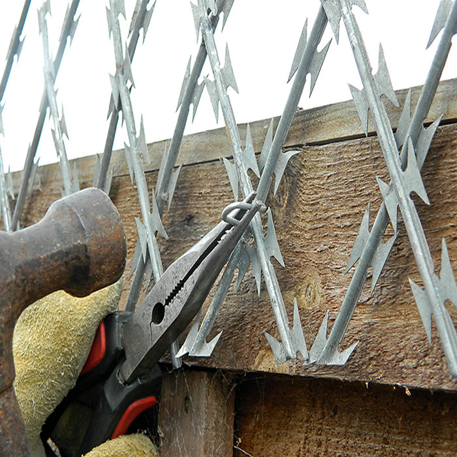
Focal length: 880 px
What's the as-the-crow-flies distance from the black handle grip @ column 121, row 407 to the pliers @ column 151, row 331?
Answer: 1.4 in
What depth would a depth sensor at the camera report for the black handle grip @ column 121, row 407?
Answer: 12.7 in
